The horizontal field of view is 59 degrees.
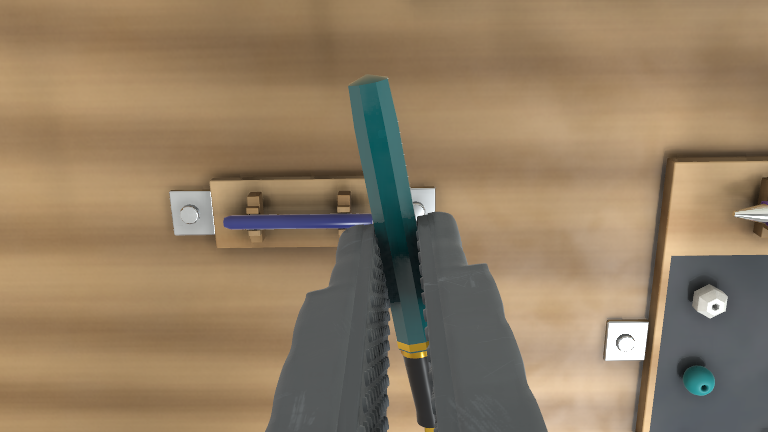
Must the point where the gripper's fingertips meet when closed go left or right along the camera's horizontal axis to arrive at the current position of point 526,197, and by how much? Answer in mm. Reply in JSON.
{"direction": "right", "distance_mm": 66}

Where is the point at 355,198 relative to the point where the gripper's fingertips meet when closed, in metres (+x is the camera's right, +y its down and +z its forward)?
(-0.020, -0.021, 0.126)

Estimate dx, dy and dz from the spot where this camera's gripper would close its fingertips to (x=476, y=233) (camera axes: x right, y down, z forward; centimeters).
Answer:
(4.2, -0.3, 13.7)

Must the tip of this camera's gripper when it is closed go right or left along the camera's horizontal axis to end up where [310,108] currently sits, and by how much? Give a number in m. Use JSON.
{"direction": "left", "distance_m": 0.041}

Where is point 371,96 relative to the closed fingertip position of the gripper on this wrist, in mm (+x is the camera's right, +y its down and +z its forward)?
(-9, -44, -27)

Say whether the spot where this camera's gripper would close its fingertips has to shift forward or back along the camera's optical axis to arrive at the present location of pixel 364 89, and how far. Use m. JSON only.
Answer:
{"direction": "back", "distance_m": 0.027}

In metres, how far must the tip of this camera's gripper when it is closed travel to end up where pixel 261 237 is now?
0.141

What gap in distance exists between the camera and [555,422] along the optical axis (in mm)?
380

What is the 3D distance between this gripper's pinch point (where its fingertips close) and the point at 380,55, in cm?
14.0

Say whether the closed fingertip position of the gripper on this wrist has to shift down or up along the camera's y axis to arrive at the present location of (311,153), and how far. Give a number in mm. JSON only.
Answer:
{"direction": "up", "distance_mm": 43}

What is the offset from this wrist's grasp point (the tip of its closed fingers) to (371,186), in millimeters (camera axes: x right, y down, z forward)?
(-9, -20, -17)

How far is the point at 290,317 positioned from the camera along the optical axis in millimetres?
362

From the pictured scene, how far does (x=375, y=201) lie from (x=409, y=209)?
0.033ft

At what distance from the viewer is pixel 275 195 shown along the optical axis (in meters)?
0.334

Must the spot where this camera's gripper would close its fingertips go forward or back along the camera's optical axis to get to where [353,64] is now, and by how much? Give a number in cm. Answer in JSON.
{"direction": "forward", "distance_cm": 11.1}

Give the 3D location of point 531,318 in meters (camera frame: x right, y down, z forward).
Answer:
(0.079, 0.055, 0.359)

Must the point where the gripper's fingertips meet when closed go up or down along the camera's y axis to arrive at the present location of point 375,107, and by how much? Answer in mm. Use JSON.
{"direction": "up", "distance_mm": 41}

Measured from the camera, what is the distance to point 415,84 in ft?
1.053

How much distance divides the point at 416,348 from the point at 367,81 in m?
0.081
